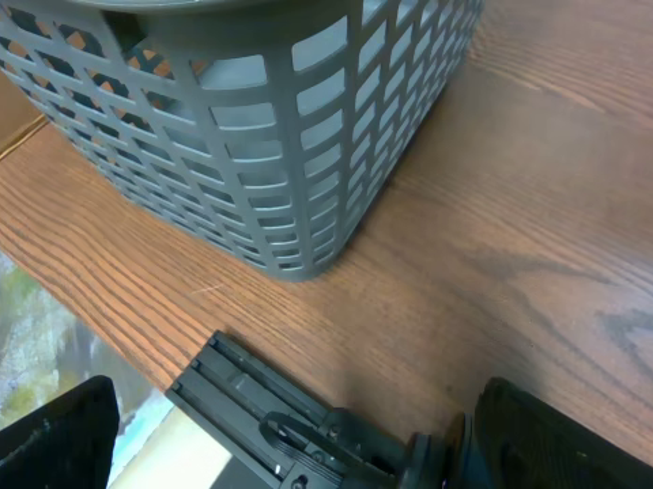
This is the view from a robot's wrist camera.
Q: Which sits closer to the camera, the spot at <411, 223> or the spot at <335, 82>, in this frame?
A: The spot at <335, 82>.
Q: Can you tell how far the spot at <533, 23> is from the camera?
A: 52.5 cm.
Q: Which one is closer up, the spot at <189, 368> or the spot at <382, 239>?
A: The spot at <189, 368>.
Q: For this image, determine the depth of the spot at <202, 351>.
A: 33.6 cm.
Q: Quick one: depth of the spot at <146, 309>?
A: 36.7 cm.
